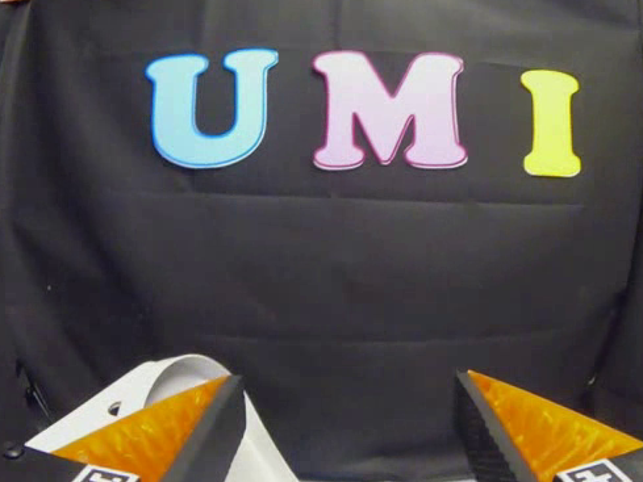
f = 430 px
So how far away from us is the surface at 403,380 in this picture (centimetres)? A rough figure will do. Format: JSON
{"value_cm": 101}
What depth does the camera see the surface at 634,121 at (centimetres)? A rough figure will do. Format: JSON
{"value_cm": 89}
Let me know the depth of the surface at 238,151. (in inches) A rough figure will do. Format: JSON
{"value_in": 38}
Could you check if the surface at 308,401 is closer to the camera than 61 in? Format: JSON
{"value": true}
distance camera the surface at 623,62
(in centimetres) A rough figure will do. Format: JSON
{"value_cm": 87}
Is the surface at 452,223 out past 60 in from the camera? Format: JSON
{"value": false}
